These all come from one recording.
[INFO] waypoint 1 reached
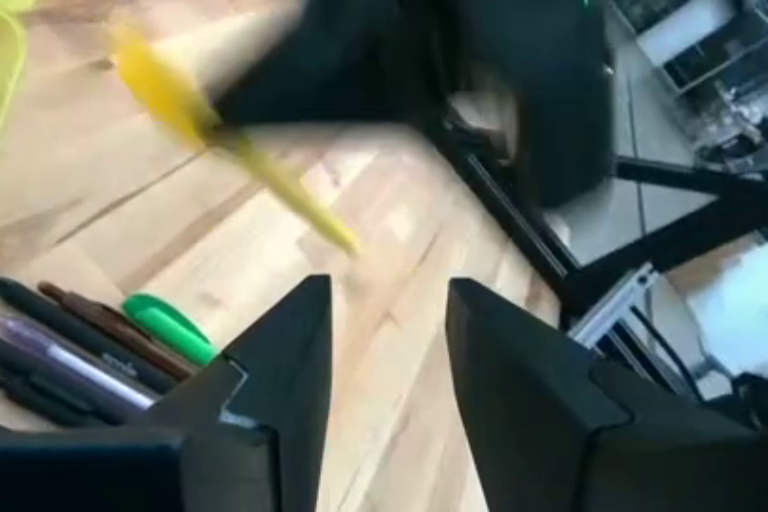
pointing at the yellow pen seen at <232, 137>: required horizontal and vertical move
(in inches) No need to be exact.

2 inches left and 0 inches up

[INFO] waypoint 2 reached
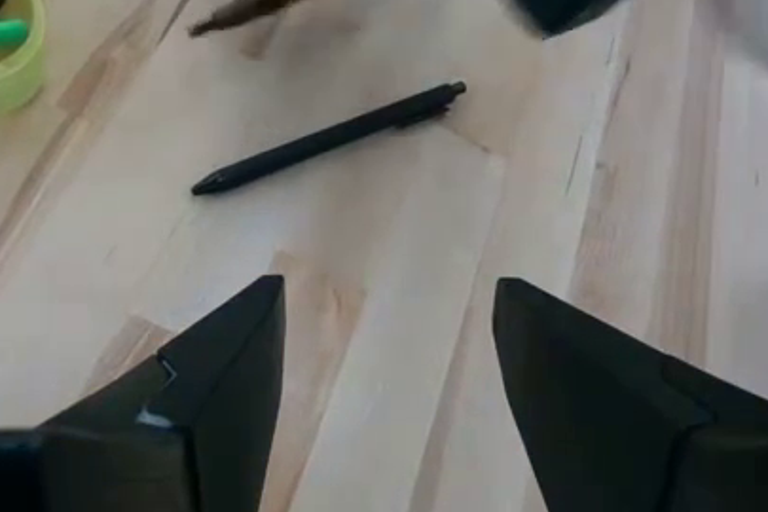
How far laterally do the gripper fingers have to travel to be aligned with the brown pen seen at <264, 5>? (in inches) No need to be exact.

2 inches left

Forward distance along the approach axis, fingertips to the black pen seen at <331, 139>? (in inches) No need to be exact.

7 inches

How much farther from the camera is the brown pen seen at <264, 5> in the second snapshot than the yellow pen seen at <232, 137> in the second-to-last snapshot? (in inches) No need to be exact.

4 inches

